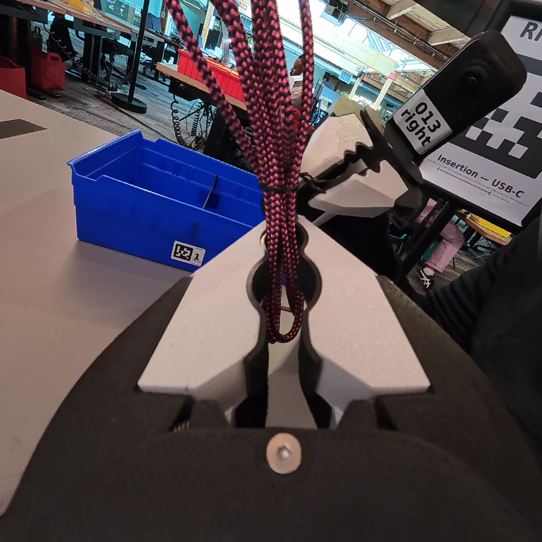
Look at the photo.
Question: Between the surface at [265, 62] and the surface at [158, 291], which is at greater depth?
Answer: the surface at [158, 291]

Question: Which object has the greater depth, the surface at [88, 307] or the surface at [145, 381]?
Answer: the surface at [88, 307]

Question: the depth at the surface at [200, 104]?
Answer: about 3270 millimetres

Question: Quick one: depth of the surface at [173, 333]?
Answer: about 78 millimetres

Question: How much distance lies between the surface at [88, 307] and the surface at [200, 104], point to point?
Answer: about 3608 millimetres

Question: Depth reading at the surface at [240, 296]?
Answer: about 88 millimetres

